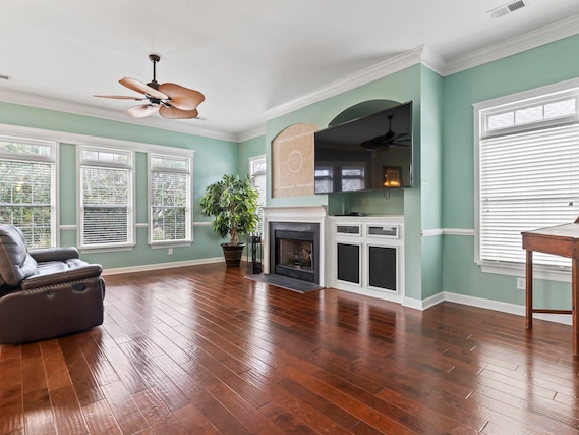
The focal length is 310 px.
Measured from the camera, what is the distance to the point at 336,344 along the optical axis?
2.67 meters

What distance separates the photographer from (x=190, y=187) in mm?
6779

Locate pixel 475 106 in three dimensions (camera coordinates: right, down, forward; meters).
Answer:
(2.22, -1.32, 3.78)

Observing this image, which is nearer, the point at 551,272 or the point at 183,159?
the point at 551,272

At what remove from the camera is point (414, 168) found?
3.79 meters

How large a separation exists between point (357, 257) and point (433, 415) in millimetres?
2721

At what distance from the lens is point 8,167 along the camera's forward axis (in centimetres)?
480

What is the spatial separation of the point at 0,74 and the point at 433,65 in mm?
5764

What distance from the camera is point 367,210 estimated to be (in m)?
4.88

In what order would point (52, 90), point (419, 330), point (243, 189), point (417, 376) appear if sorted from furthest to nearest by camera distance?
point (243, 189) > point (52, 90) > point (419, 330) > point (417, 376)

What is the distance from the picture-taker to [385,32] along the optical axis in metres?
3.34

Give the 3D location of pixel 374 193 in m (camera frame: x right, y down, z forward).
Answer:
(1.29, -0.37, 4.77)

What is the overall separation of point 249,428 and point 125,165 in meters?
5.55

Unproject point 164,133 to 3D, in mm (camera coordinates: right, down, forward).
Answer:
(-2593, -1726, 6386)

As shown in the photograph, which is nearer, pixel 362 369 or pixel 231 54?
pixel 362 369

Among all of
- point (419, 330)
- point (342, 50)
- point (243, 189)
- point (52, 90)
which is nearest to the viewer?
point (419, 330)

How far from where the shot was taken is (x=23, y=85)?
453 cm

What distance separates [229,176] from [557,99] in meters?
5.68

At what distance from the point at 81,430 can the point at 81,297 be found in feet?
5.34

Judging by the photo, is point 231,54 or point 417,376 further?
point 231,54

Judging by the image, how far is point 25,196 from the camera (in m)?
4.92

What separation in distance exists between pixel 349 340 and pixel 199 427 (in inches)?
59.7

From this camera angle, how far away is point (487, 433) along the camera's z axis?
1.61 metres
